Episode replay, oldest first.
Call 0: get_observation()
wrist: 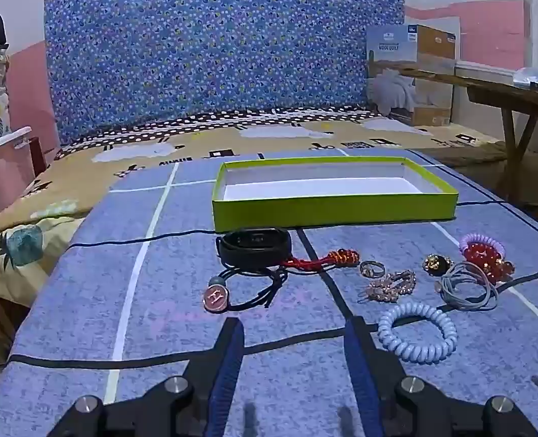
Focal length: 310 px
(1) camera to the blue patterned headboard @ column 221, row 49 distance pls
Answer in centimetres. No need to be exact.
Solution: Approximately 136 cm
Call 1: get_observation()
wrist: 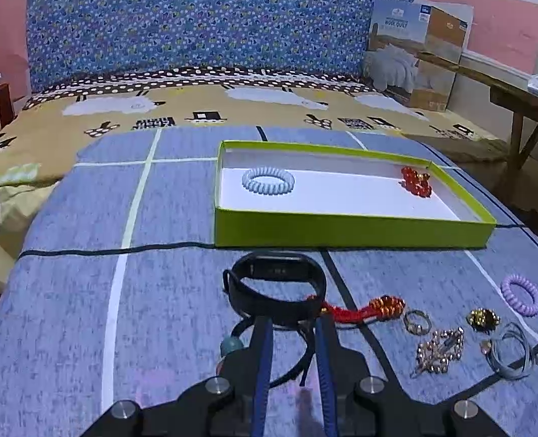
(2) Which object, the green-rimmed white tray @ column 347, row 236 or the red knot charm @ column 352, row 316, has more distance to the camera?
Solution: The green-rimmed white tray
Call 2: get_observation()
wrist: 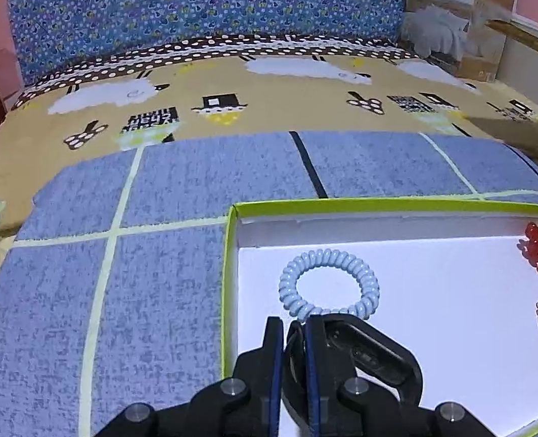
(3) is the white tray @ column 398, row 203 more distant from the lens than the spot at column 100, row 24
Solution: No
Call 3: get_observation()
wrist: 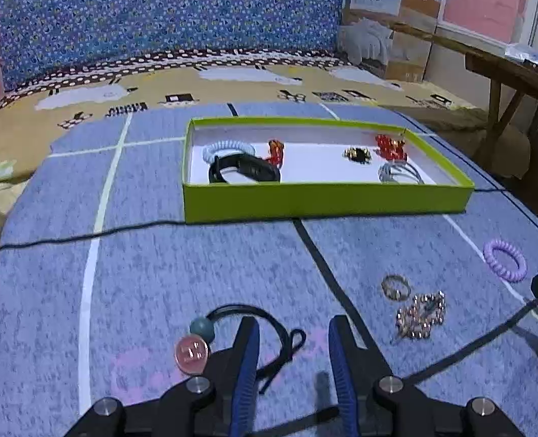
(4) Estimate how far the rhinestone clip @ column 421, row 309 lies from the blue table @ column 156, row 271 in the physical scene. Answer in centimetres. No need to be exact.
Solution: Approximately 18 cm
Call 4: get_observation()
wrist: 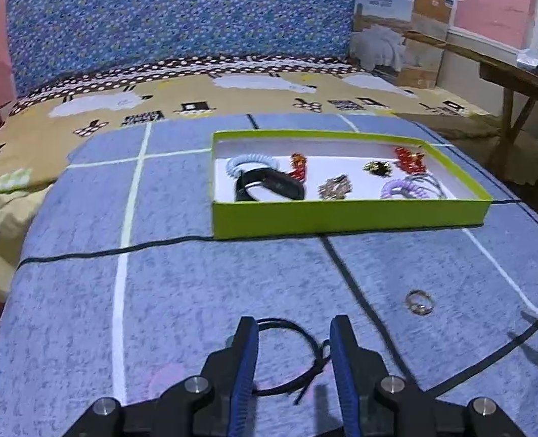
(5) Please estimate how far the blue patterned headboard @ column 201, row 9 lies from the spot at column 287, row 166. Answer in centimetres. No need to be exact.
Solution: Approximately 124 cm
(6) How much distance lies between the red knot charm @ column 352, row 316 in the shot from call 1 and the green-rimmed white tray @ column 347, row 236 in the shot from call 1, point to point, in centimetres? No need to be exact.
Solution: Approximately 7 cm
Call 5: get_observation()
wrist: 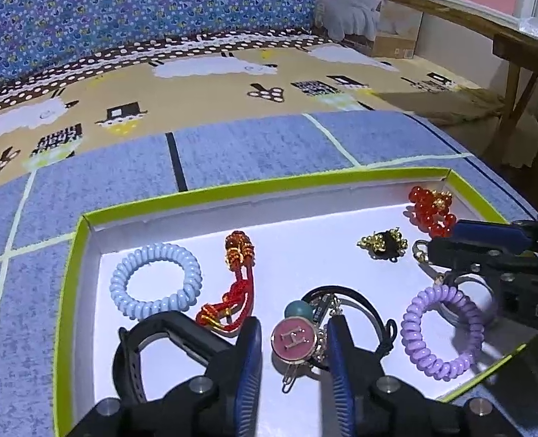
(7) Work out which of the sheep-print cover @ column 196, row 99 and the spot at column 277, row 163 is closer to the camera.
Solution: The spot at column 277, row 163
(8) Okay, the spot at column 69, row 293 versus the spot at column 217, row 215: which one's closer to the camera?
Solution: The spot at column 69, row 293
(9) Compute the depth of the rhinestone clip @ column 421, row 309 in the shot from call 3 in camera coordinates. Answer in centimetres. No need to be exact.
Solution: Approximately 18 cm
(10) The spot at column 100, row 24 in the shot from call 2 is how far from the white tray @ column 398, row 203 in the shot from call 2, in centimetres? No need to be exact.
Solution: Approximately 127 cm
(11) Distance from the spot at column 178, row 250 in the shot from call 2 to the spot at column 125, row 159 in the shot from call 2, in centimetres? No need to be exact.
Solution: Approximately 15 cm
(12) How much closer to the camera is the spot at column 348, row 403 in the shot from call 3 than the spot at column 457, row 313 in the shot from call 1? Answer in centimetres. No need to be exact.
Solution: 13 cm
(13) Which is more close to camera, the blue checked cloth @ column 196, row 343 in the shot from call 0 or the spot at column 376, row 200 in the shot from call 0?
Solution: The blue checked cloth @ column 196, row 343 in the shot from call 0
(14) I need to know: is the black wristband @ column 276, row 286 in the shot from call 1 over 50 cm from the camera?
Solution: No
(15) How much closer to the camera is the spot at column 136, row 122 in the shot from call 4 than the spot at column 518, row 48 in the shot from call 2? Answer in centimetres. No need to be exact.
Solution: 23 cm
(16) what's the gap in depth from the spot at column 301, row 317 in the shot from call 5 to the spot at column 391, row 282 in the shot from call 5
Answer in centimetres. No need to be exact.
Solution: Approximately 5 cm
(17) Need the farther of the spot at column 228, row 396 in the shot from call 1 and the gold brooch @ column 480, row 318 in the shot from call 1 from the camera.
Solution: The gold brooch @ column 480, row 318 in the shot from call 1
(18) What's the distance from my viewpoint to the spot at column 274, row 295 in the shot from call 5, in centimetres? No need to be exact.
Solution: Approximately 17 cm
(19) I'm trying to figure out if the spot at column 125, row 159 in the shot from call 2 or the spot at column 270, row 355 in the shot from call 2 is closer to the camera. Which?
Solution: The spot at column 270, row 355 in the shot from call 2
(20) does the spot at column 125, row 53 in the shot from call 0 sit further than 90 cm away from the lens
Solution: Yes
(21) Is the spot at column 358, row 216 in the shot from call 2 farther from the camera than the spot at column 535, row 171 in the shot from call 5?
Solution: No
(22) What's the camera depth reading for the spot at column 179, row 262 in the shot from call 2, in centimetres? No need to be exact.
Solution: Approximately 19 cm
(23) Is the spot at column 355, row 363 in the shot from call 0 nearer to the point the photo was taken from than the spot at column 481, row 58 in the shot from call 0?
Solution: Yes
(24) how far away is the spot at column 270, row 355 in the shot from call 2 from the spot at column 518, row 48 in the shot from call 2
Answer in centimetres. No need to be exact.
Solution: Approximately 154 cm
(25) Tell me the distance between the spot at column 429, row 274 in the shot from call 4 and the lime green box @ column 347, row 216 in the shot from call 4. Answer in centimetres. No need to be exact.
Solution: Approximately 8 cm
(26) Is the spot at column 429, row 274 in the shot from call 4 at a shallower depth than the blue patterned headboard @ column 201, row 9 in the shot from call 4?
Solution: Yes
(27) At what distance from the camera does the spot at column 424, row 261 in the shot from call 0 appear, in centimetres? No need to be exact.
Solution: Approximately 25 cm
